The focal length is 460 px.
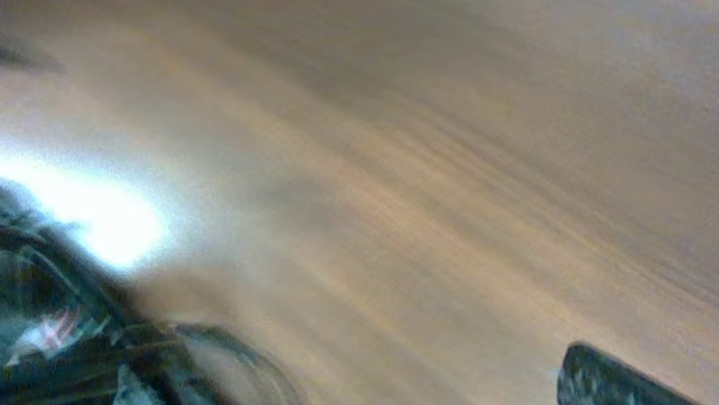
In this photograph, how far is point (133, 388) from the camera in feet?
1.438

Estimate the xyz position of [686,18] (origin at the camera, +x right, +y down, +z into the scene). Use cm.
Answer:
(33.8, -19.1, 47.7)

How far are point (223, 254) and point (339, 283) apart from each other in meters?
0.134

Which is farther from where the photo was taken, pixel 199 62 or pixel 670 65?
pixel 199 62

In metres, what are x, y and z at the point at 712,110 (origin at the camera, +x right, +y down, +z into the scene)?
(0.337, -0.089, 0.443)

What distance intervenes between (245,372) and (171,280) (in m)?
0.131

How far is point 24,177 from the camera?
573 mm

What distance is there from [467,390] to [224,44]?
1.611 ft

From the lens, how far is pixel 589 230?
42.7cm

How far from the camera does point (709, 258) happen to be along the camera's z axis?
1.319 feet

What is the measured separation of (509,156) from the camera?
464mm

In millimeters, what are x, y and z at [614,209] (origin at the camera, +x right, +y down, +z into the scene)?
(236, 6, 429)

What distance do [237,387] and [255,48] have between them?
15.65 inches

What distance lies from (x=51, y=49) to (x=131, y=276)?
15.29 inches

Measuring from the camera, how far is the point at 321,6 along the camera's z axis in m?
0.572

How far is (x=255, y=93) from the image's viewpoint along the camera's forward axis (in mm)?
546

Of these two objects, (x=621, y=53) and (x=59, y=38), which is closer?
(x=621, y=53)

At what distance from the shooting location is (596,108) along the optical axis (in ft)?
1.520

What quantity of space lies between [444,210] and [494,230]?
0.050 meters

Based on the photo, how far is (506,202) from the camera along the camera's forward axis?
449 mm

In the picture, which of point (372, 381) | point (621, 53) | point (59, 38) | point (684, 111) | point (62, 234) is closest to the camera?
point (372, 381)

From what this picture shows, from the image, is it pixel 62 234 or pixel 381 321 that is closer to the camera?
pixel 381 321

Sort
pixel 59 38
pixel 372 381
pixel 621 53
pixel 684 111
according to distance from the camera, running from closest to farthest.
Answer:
pixel 372 381, pixel 684 111, pixel 621 53, pixel 59 38
